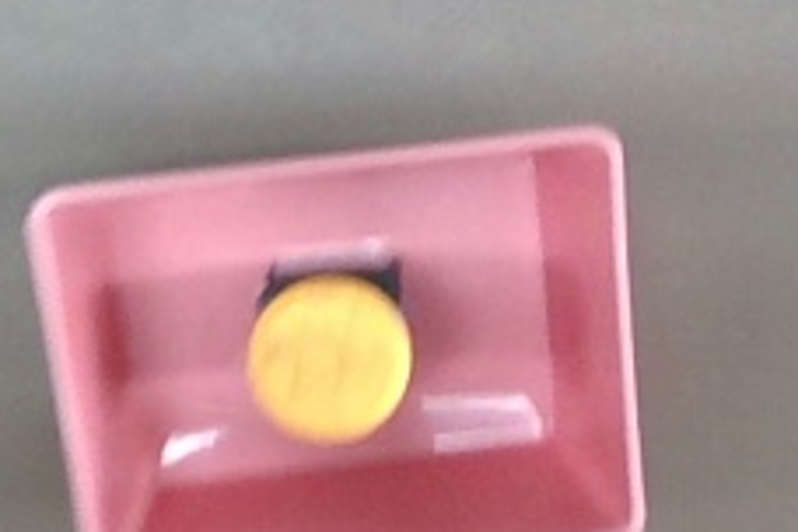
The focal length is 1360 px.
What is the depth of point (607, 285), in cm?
34.6
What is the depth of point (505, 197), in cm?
39.5
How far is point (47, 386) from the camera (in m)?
0.409
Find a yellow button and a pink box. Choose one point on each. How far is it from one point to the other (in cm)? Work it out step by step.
Yellow button: pixel (330, 341), depth ≈ 32.5 cm
Pink box: pixel (502, 470), depth ≈ 40.0 cm
Offset across the image ≈ 6.4 cm
Depth offset = 40.0 − 32.5 = 7.5 cm
Straight-line distance = √(offset across the image² + depth offset²) = √(6.4² + 7.5²) = 9.9 cm
